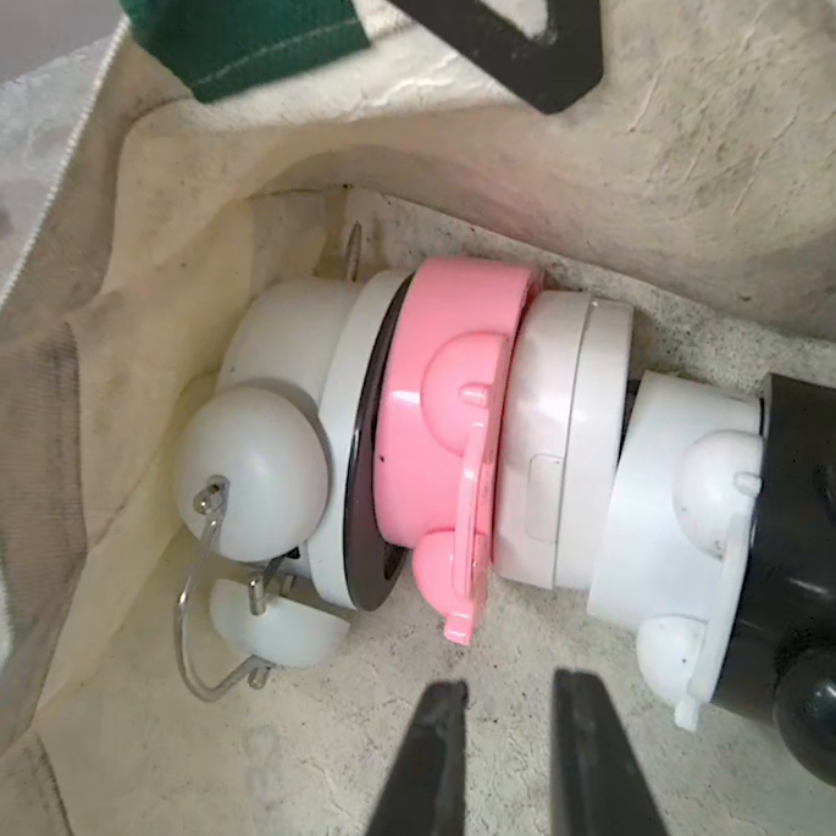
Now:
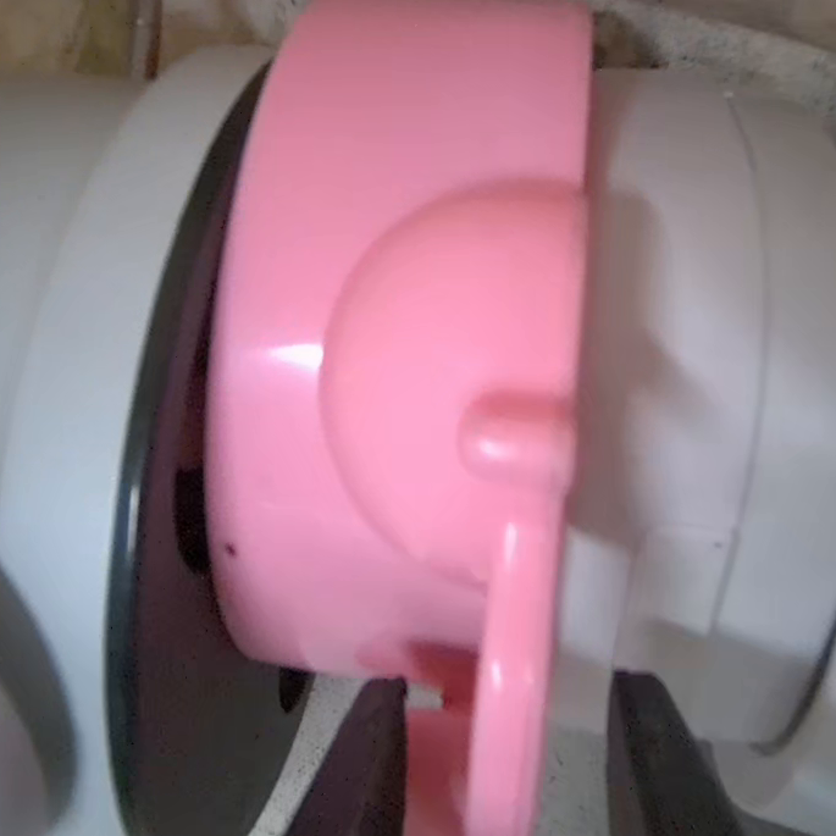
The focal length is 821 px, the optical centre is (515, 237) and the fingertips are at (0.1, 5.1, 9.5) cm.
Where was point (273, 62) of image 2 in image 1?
[413, 276]
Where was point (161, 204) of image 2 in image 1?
[379, 319]
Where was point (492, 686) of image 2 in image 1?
[466, 479]
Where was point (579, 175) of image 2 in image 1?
[512, 331]
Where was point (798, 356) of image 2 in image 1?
[584, 393]
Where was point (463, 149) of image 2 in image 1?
[471, 318]
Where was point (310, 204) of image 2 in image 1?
[418, 336]
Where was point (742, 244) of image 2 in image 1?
[570, 357]
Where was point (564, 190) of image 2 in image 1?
[502, 334]
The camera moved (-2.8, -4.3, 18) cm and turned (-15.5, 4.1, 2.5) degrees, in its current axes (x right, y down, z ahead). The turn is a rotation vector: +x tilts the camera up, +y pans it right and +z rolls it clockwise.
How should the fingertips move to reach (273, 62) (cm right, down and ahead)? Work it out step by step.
Same point in image 1: (413, 276)
Lens distortion: small
Without the rotation = (413, 276) rotated by (15.5, -4.1, -2.5) degrees = (346, 56)
Parallax in x = 346 - 273 = 73 px
Pixels from centre = 346 - 515 = -169 px
Depth = (focal length * move right - pixels from centre * move ahead) / parallax = (821 * (-2.8) - (-169) * 18) / 73 = (-2298.8 - (-3042)) / 73 = 743.2 / 73 = 10.2 cm
Right of the camera ~ -3.0 cm
Down from the camera ~ -2.0 cm
From the fingertips = (right, down, depth) - fingertips = (-3.0, -2.0, 10.2) - (0.1, 5.1, 9.5) = (-3.1, -7.1, 0.7) cm
Is that point where the fingertips would close? no
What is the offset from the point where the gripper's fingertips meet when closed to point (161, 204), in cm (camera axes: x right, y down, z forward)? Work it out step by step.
Same point in image 1: (379, 319)
Lens distortion: small
Without the rotation = (379, 319) rotated by (15.5, -4.1, -2.5) degrees = (315, 102)
Parallax in x = 315 - 161 = 154 px
Pixels from centre = 315 - 515 = -200 px
Depth = (focal length * move right - pixels from centre * move ahead) / parallax = (821 * (-2.8) - (-200) * 18) / 154 = (-2298.8 - (-3600)) / 154 = 1301.2 / 154 = 8.4 cm
Right of the camera = (x - centre x) * depth / focal length = (161 - 515) * 8.4 / 821 = -3.6 cm
Down from the camera = (y - centre y) * depth / focal length = (204 - 237) * 8.4 / 821 = -0.3 cm
From the fingertips = (right, down, depth) - fingertips = (-3.6, -0.3, 8.4) - (0.1, 5.1, 9.5) = (-3.7, -5.4, -1.1) cm
Is that point where the fingertips would close? no
